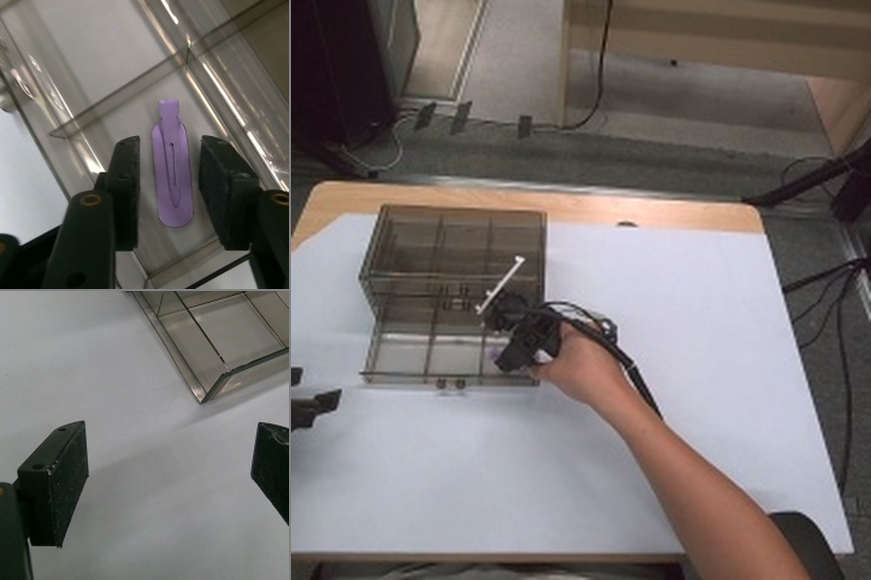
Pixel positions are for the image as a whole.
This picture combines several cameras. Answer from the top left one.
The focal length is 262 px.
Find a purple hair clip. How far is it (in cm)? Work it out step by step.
Location: (172, 172)
Endpoints: (155, 164), (188, 162)
Apparent span = √((188 − 155)² + (164 − 162)²) = 33 px
True span ≈ 1.2 cm
Distance from the camera = focal length × true span ÷ apparent span = 262 × 1.2 ÷ 33 = 9.5 cm
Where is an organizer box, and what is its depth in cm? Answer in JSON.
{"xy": [76, 84], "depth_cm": 11.9}
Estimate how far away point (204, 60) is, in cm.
11.6
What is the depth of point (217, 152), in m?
0.08
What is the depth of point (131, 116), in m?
0.12
